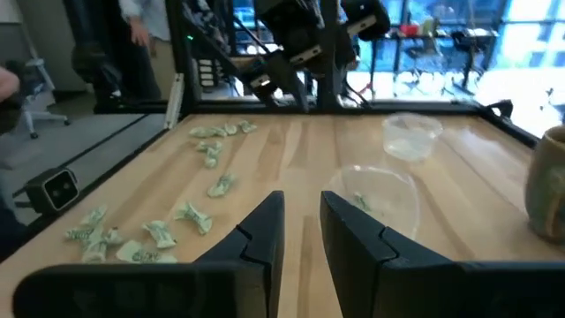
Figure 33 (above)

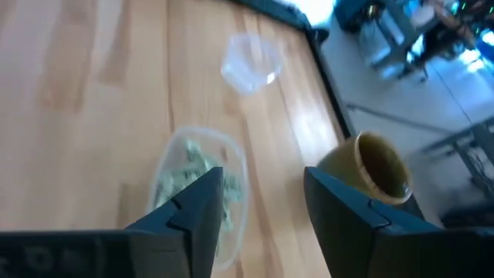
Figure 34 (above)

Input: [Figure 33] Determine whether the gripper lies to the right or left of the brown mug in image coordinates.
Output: left
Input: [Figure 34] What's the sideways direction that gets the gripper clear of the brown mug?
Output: left
